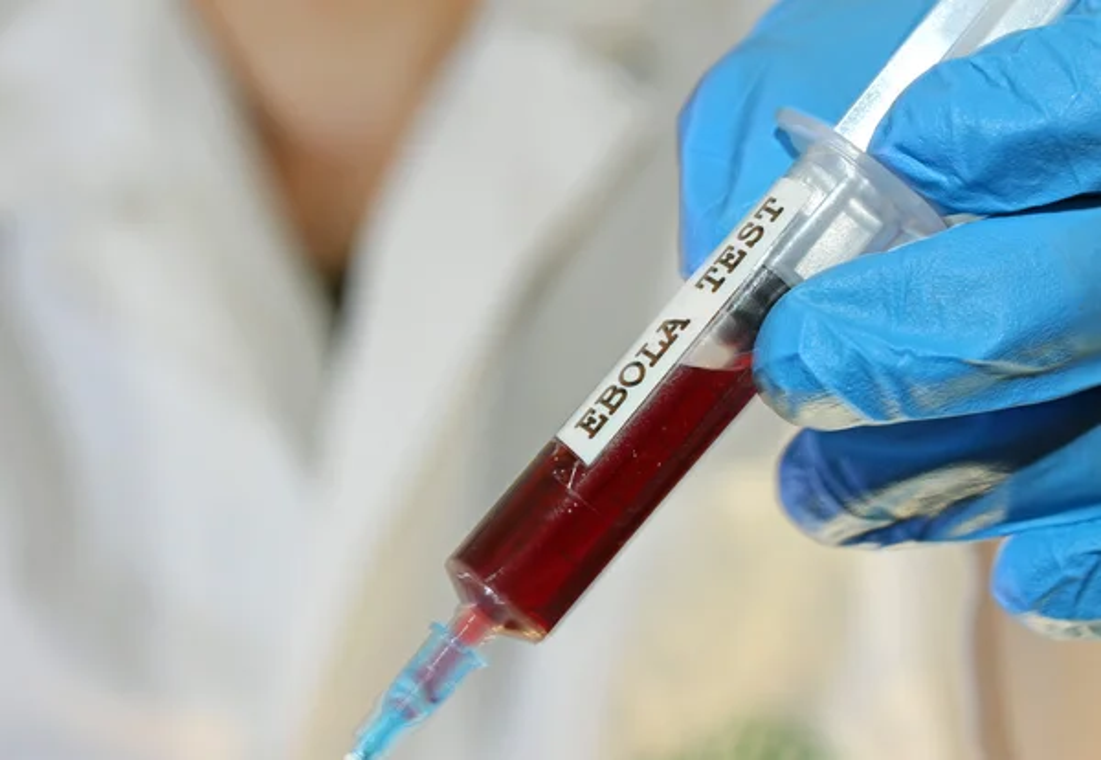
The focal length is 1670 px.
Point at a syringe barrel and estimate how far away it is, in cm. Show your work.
Location: (676, 386)
Edges: (485, 610), (870, 158)
Size in the image = sqrt((870 - 485)**2 + (610 - 158)**2) = 594 px
Actual size ~ 6.8 cm
Depth = focal length * actual size / size in the image = 1670 * 6.8 / 594 = 19.1 cm
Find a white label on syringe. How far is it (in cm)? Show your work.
Location: (679, 324)
Edges: (573, 452), (800, 184)
Size in the image = sqrt((800 - 573)**2 + (452 - 184)**2) = 351 px
Actual size ~ 4.0 cm
Depth = focal length * actual size / size in the image = 1670 * 4.0 / 351 = 19.0 cm
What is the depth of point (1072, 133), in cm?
19.3
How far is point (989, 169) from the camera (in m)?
0.194
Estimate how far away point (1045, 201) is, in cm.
20.0
